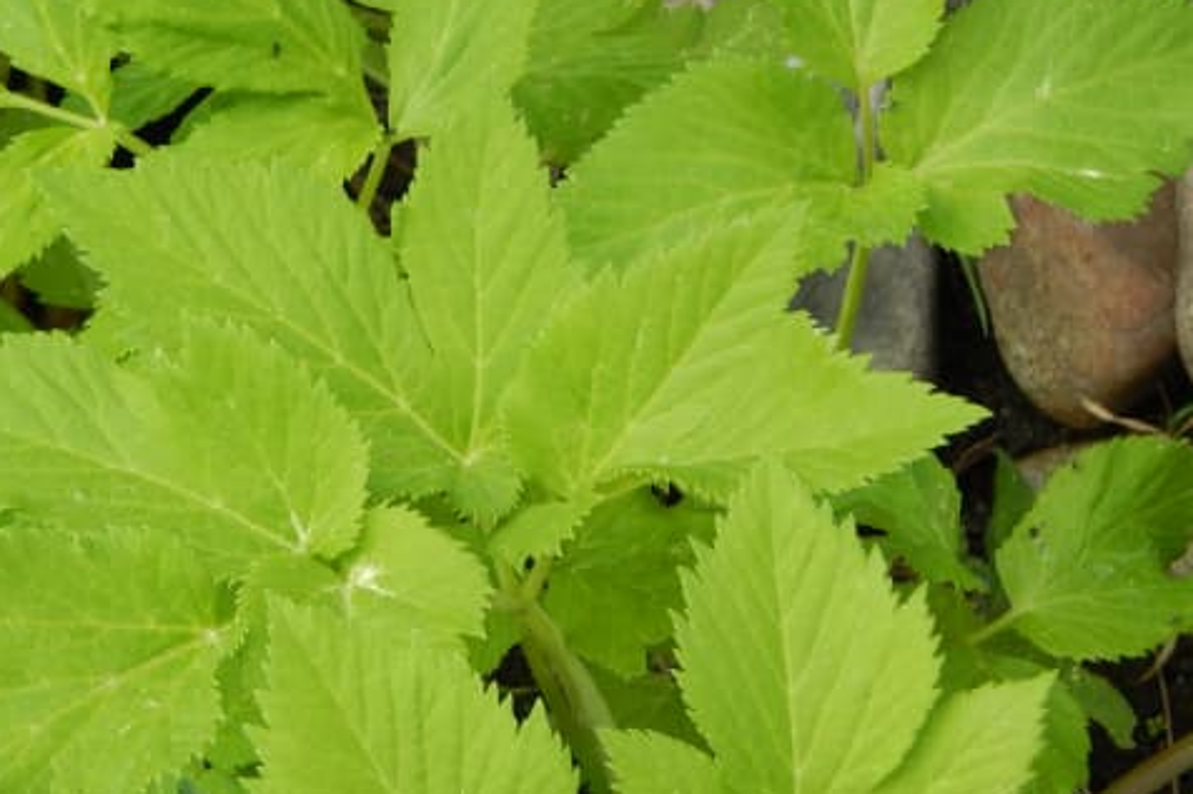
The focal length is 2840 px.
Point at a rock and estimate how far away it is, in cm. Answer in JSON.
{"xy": [1083, 306], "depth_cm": 63.5}
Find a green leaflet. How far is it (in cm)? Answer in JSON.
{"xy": [134, 442], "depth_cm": 44.7}
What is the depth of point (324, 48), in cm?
51.7
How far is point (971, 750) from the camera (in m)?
0.42
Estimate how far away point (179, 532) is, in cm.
44.6
